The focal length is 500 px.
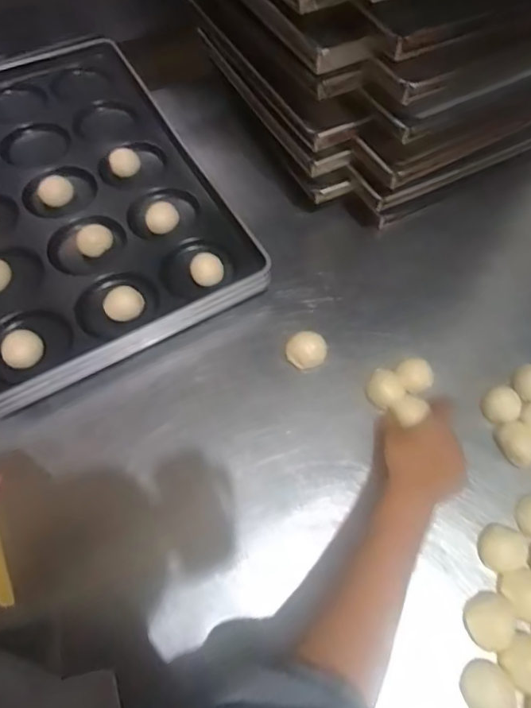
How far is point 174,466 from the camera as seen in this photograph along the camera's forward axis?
59.1 centimetres

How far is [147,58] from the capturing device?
3.325ft

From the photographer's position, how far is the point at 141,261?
688mm

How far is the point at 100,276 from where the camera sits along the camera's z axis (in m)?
0.68

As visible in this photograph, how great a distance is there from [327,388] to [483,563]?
25.3 cm

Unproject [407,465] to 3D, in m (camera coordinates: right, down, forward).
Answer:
(0.150, 0.114, 0.526)

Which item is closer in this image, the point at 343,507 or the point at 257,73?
the point at 343,507

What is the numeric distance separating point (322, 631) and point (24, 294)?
53.0cm

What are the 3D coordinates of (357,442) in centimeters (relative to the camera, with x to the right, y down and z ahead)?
(11.1, 10.3, 59.8)

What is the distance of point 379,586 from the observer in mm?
442

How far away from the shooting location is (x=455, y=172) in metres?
0.67

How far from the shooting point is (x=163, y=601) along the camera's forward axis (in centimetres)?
53.8

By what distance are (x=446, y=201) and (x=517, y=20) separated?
11.70 inches

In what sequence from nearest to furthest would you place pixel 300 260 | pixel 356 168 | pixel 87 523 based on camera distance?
pixel 87 523 < pixel 356 168 < pixel 300 260

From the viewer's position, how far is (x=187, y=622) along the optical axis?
1.735 feet

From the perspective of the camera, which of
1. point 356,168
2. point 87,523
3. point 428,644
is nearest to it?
point 428,644

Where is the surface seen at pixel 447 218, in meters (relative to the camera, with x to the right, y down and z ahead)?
(0.289, -0.216, 0.747)

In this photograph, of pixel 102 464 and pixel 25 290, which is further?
pixel 25 290

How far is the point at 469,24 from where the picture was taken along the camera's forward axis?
0.46 m

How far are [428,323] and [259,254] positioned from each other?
25.1 cm

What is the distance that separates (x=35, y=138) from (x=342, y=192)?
488 millimetres

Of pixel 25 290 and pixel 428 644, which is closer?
pixel 428 644

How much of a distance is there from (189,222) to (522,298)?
0.49 meters
